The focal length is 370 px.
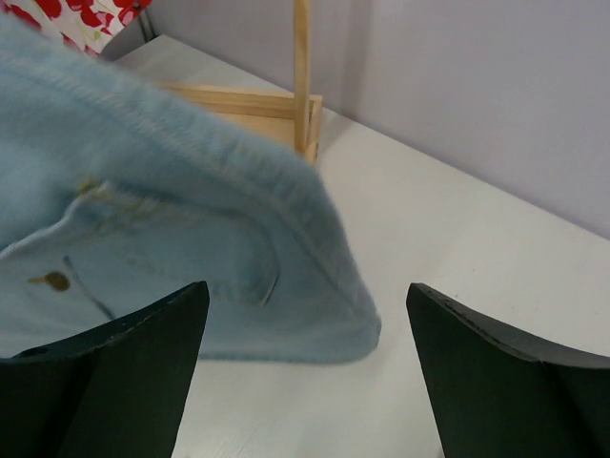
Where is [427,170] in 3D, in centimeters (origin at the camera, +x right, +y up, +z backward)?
(19.9, 10.3, -62.6)

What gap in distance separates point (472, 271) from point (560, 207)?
196mm

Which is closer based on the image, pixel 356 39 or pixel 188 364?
pixel 188 364

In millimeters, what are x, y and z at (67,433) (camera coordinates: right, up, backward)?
(-44, -37, -67)

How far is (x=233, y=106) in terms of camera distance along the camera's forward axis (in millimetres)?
673

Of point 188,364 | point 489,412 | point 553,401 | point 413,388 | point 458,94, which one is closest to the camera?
point 553,401

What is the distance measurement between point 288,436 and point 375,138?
1.606 ft

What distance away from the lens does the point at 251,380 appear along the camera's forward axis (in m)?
0.432

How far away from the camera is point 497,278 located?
517 mm

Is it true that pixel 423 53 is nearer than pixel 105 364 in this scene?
No

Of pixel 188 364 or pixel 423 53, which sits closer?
pixel 188 364

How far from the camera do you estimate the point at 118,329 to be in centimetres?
9.4

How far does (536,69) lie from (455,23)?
118 millimetres

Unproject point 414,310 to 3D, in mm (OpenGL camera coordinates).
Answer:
(40, -30, -143)

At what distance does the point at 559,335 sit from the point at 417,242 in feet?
0.698

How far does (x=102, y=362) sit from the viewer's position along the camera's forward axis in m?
0.078

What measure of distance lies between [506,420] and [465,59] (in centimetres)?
53.6

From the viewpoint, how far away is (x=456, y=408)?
107 millimetres

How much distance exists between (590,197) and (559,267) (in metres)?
0.114

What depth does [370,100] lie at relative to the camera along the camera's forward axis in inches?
25.40

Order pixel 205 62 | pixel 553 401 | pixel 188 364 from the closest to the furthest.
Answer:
pixel 553 401, pixel 188 364, pixel 205 62

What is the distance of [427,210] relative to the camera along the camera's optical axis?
57.9 centimetres

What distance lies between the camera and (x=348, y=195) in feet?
1.941
